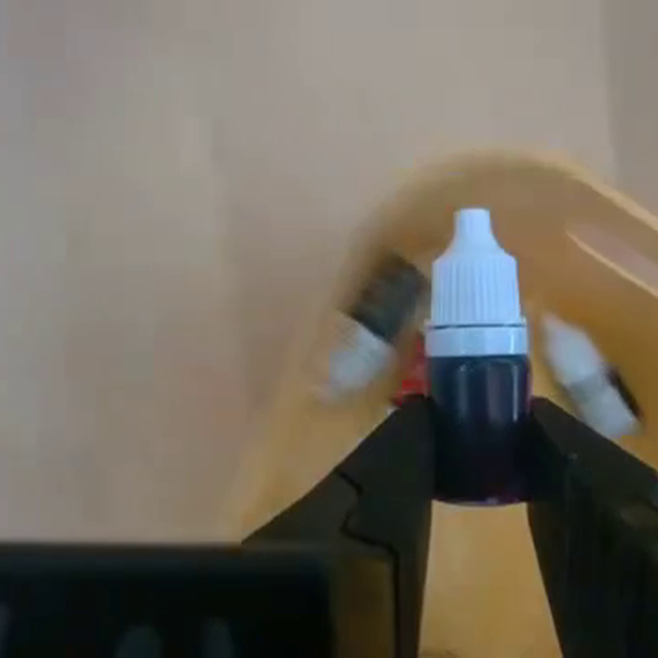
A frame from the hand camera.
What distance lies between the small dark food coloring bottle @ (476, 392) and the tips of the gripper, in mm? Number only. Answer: 15
